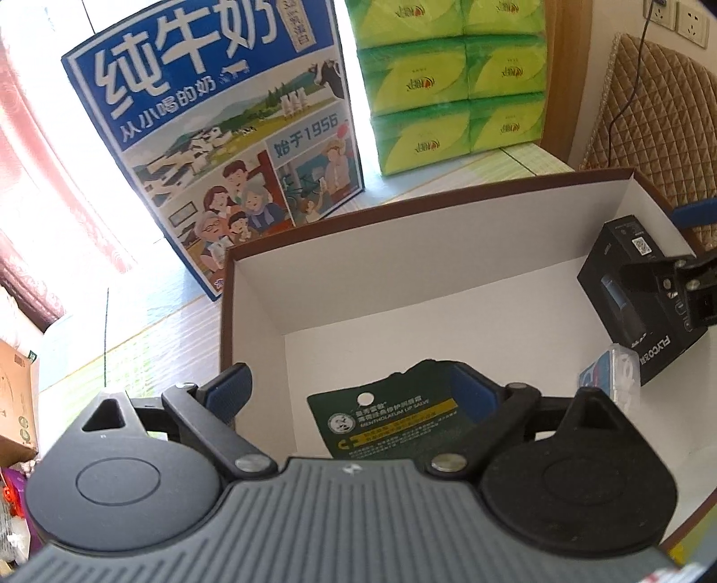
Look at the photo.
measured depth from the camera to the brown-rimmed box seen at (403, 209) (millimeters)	210
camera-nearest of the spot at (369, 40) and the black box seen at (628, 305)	black box seen at (628, 305)
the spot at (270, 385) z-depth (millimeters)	219
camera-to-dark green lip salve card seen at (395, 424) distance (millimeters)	171
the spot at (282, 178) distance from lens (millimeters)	303
